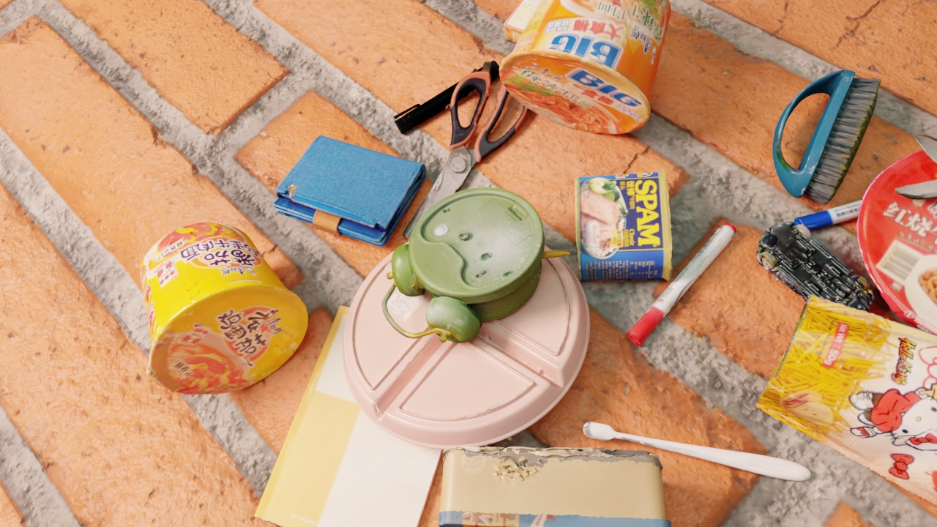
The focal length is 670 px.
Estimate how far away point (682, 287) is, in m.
0.604
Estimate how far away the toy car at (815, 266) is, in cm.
58.8
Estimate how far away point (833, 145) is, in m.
0.605
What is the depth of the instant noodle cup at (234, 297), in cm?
62.1
